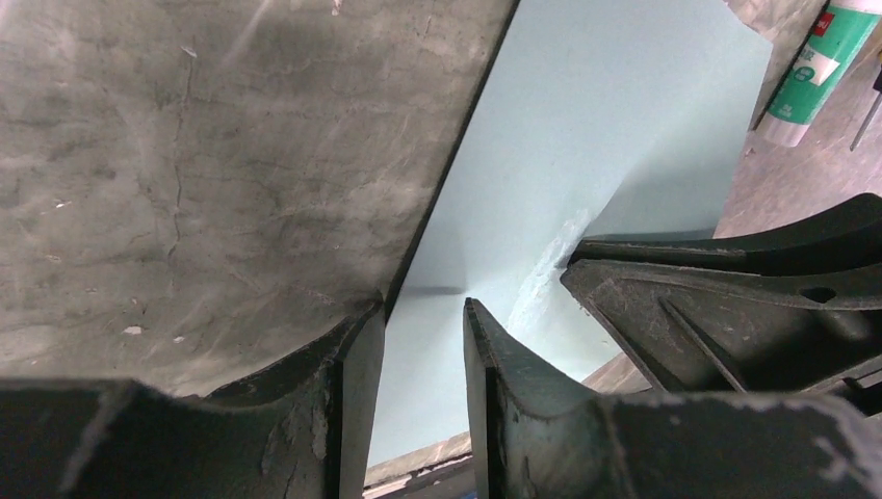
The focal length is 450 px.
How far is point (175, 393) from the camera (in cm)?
12.7
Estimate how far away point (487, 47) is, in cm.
11.5
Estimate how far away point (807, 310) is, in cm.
15.2
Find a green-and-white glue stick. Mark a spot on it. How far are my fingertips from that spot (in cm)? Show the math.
Where the fingertips would meet: pixel (421, 305), depth ≈ 14.9 cm
Green-and-white glue stick: pixel (788, 120), depth ≈ 21.3 cm
Ahead = object depth - fingertip depth = 21.3 - 14.9 = 6.4 cm
Right of the fingertips ≈ 17.4 cm
Down from the fingertips ≈ -8.1 cm
Distance = sqrt(ahead^2 + right^2 + down^2) = sqrt(6.4^2 + 17.4^2 + (-8.1)^2) = 20.2 cm
